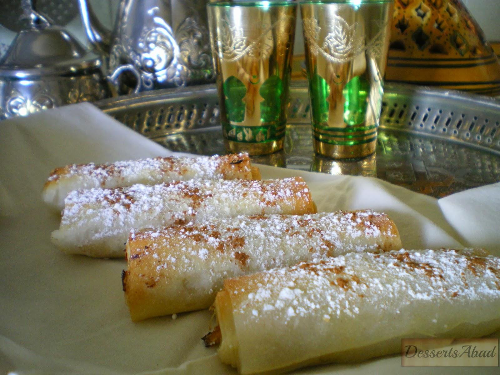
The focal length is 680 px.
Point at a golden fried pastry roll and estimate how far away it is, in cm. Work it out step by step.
Location: (238, 252)
Edge pixels: (124, 278), (390, 220)
Apparent span = √((390 − 124)² + (278 − 220)²) = 272 px
Real span ≈ 10.3 cm
Distance = focal length × real span / apparent span = 680 × 10.3 / 272 = 25.8 cm
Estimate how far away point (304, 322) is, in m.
0.231
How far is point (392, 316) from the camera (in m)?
0.233
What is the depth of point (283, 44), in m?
0.328
